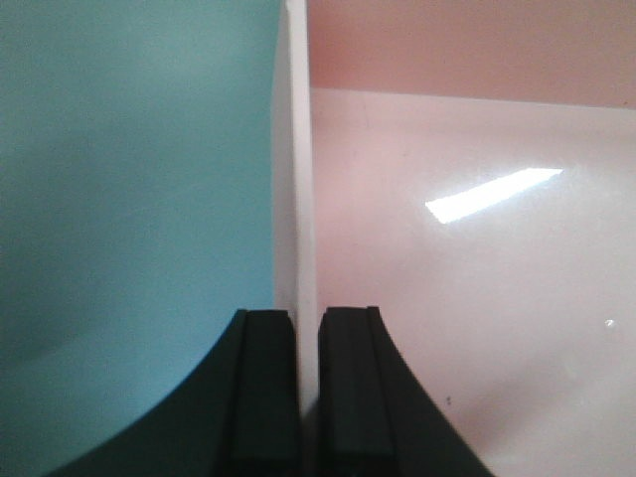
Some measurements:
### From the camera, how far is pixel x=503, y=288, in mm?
226 millimetres

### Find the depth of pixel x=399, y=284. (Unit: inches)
9 inches

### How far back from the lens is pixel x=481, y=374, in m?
0.22 metres

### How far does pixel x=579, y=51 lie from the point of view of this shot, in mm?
213 millimetres

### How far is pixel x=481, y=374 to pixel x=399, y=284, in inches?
2 inches

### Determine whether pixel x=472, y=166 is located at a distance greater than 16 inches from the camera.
no

